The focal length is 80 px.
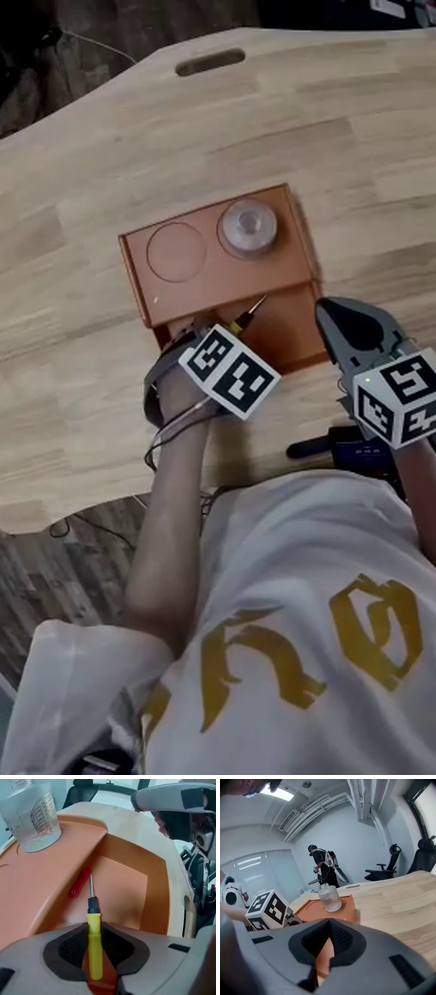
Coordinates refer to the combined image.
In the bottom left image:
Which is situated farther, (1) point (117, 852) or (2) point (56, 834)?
(1) point (117, 852)

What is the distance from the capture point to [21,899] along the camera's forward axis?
0.151ft

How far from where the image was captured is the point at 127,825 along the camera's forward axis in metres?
0.29

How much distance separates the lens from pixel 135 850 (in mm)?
133

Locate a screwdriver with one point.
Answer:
(95, 946)

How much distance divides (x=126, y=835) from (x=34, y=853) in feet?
0.91

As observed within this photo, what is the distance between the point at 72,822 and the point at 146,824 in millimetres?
449

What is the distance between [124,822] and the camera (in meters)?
0.30

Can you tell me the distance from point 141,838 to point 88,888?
277mm

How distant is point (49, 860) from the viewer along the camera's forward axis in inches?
2.70

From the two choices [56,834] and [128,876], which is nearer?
[56,834]

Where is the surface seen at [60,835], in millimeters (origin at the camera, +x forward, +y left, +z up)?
(86, 66, 74)

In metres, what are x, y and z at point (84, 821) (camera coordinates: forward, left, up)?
(0.106, 0.036, 0.114)

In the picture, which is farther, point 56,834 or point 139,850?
point 139,850

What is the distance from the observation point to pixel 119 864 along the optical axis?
167 mm

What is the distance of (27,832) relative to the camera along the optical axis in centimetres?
4.4

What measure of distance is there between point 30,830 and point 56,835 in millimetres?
36

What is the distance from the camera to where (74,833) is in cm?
9.3
